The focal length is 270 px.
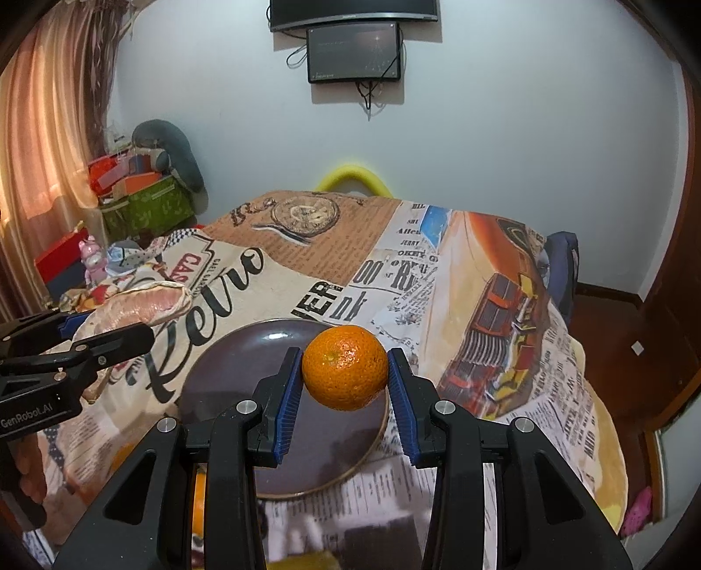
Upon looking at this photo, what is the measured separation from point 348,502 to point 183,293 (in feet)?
0.62

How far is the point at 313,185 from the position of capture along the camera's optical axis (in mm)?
1260

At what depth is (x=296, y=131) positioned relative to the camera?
43.66 inches

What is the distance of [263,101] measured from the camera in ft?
3.40

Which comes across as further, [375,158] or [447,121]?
[375,158]

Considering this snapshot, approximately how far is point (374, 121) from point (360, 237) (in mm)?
859

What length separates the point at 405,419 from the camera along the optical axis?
78 mm

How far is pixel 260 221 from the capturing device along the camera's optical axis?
0.48 meters

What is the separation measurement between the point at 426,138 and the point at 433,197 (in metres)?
0.28

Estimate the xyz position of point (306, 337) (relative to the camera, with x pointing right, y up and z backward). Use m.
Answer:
(-0.039, -0.051, -0.287)

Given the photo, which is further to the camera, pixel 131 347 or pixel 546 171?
pixel 546 171

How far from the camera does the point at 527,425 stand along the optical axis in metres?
0.06

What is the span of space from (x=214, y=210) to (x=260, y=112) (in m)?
0.66

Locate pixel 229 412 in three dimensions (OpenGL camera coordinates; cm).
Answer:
(-3.5, -3.7, -7.2)

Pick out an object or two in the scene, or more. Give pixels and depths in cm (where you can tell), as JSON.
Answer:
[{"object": "dark round plate", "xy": [246, 364], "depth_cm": 26.2}, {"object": "green storage box", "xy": [147, 206], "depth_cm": 109.9}, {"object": "mandarin", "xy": [344, 367], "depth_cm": 9.9}, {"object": "wall-mounted screen", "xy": [354, 53]}]

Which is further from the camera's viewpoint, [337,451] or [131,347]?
[337,451]

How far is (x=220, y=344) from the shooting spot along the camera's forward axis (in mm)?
268

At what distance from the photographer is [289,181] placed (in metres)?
1.27
